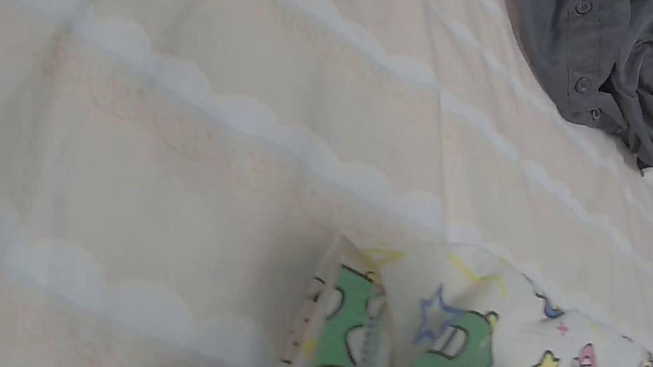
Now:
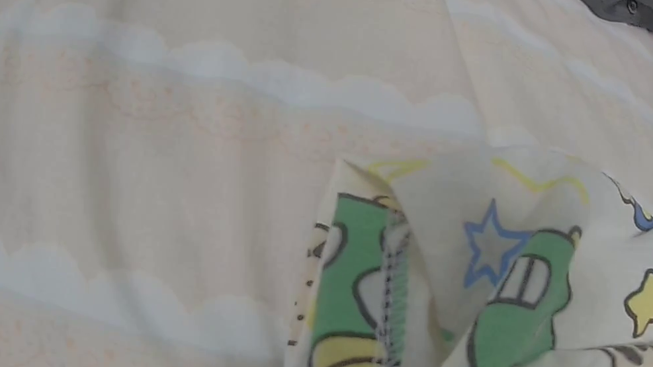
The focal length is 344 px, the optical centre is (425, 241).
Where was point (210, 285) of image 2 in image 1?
[225, 307]
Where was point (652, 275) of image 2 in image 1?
[548, 354]
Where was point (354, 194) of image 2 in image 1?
[352, 267]
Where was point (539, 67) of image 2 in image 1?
[499, 167]
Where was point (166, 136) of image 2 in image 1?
[204, 177]
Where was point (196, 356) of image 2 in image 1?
[207, 358]
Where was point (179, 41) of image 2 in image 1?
[223, 88]
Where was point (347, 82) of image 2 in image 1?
[350, 161]
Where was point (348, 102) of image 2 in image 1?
[348, 180]
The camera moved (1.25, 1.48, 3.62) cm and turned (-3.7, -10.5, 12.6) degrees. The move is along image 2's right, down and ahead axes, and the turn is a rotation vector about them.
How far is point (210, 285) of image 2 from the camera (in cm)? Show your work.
Same point in image 1: (225, 307)
Lens distortion: too large to triangulate
Estimated depth ≈ 7.4 cm
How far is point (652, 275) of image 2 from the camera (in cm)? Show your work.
Same point in image 1: (548, 354)
Lens distortion: too large to triangulate
Estimated depth ≈ 10.4 cm
